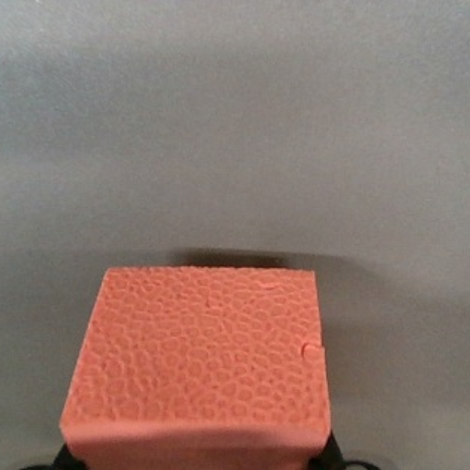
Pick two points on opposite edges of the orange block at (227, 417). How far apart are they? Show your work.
True size ≈ 5.7 cm
Endpoints: (63, 417), (328, 417)
Apparent size = 328 - 63 = 265 px
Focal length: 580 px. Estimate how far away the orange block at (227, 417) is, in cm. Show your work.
Distance = focal length * true size / apparent size = 580 * 5.7 / 265 = 12.5 cm
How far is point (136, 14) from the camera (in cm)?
16.8
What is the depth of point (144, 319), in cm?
15.0
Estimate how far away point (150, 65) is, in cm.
17.2
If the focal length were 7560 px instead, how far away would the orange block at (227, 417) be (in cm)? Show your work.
Distance = focal length * true size / apparent size = 7560 * 5.7 / 265 = 162.6 cm
